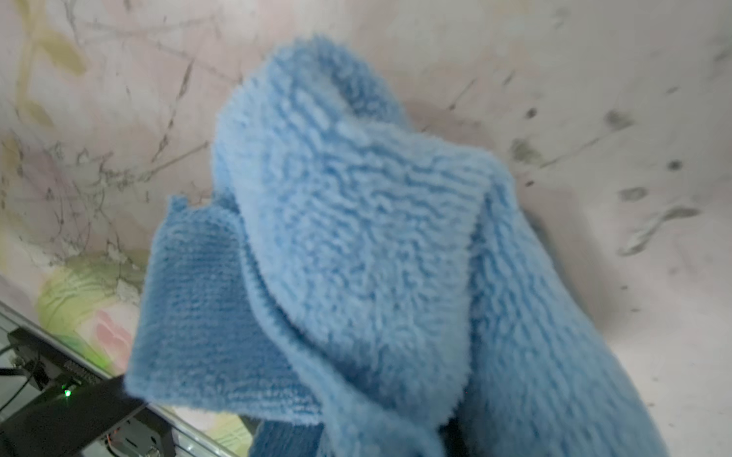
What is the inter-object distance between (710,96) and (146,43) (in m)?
0.192

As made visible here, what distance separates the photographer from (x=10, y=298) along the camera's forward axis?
0.337 meters

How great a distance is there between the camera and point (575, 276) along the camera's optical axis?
0.350 ft

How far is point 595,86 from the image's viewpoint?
82 mm

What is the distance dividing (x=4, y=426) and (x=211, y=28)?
15.0 cm

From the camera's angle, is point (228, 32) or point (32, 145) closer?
point (228, 32)

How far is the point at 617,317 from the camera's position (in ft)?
0.350

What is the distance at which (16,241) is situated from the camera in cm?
27.8

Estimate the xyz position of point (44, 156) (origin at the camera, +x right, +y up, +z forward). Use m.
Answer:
(-0.187, 0.040, 0.209)

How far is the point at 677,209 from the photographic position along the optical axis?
8.6 centimetres

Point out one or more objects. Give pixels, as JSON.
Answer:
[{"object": "fluffy light-blue terry cloth", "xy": [360, 252]}]

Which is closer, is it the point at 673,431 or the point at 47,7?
the point at 673,431

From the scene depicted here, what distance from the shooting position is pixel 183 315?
3.10 inches

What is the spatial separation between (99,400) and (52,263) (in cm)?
18.5

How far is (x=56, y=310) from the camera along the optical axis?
12.01 inches

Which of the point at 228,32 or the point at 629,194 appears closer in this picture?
the point at 629,194

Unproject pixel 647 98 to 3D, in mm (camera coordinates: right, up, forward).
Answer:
(73, 31, 78)

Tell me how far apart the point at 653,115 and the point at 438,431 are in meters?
0.091
